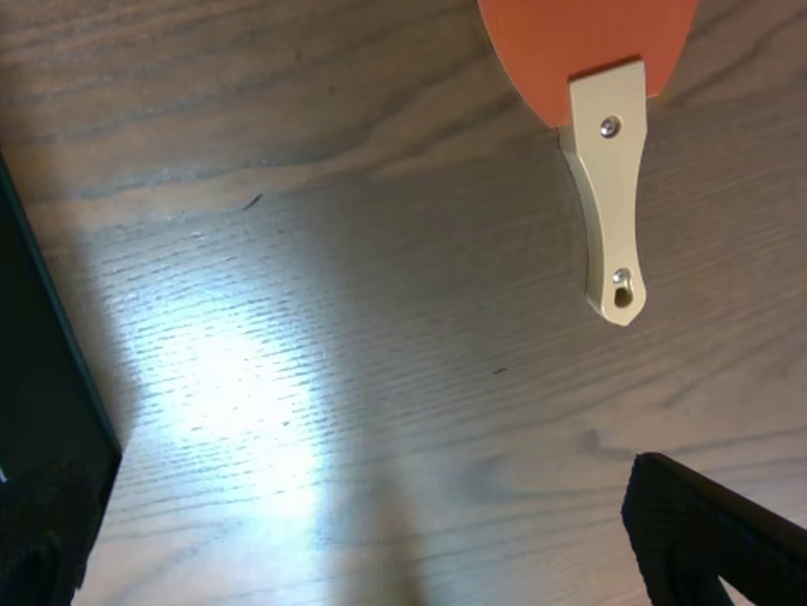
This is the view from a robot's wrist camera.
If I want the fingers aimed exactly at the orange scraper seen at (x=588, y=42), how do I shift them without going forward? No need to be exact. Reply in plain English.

I'd say 10 centimetres to the right and 7 centimetres up.

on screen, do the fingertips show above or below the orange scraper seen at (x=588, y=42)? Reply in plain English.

In the photo, the fingertips are below the orange scraper seen at (x=588, y=42).

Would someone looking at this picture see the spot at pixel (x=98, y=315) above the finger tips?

Yes.

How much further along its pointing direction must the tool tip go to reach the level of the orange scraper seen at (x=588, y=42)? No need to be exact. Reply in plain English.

18 centimetres forward.

